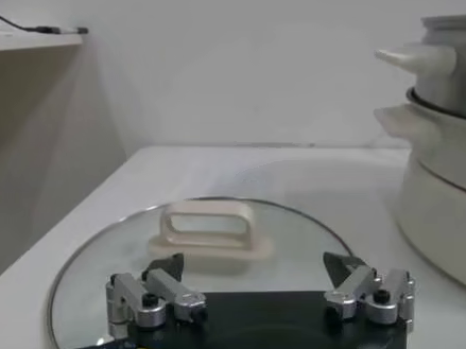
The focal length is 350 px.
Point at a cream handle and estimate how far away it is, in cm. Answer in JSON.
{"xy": [194, 208], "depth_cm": 31.0}
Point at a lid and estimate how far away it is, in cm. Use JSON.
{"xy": [253, 245], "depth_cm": 31.5}
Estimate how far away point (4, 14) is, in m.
0.638
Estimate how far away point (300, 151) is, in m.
0.644
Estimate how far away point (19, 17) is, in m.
0.637
